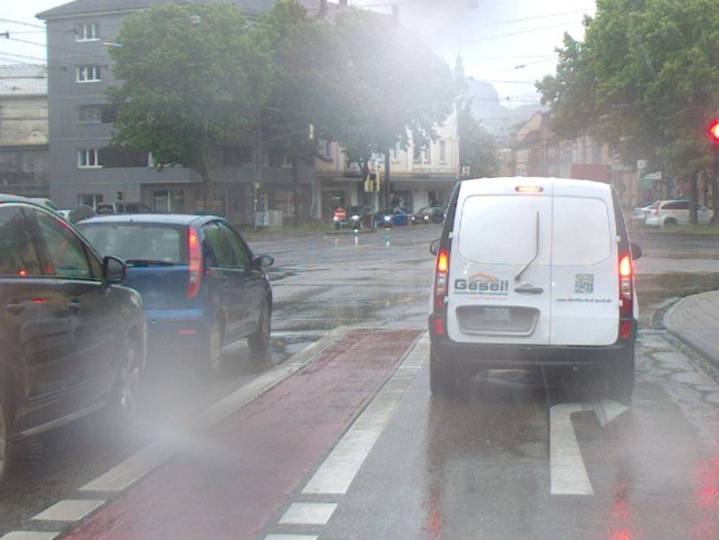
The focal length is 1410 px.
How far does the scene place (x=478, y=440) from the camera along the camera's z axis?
11.3m

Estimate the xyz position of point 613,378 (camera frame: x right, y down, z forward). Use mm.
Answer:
(2062, 841, 11399)

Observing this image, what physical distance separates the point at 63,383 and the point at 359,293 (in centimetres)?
332

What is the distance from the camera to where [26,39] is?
2326cm

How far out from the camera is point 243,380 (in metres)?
13.5

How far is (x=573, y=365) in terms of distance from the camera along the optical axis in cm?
1127

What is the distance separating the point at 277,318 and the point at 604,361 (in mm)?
5797

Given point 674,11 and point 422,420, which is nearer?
point 422,420

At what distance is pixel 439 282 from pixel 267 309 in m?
4.44

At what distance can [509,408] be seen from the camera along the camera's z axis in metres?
11.2

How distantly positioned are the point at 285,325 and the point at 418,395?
2.16 metres

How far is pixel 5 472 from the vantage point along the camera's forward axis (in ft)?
26.1

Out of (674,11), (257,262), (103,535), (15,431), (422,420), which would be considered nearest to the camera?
(103,535)

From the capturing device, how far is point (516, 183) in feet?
37.6

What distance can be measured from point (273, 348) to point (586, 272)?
3.32 meters

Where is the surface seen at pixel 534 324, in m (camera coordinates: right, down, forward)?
(1.40, 0.42, 11.26)

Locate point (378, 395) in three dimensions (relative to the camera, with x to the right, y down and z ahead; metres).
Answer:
(0.16, 0.96, 11.44)

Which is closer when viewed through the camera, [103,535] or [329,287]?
[103,535]

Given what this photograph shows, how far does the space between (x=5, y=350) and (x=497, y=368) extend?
4745 mm

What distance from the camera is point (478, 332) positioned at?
1133 cm

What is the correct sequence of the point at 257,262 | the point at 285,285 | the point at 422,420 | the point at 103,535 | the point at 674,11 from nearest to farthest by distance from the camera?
1. the point at 103,535
2. the point at 422,420
3. the point at 285,285
4. the point at 257,262
5. the point at 674,11

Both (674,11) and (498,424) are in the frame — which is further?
(674,11)

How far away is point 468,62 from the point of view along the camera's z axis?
11.3 meters
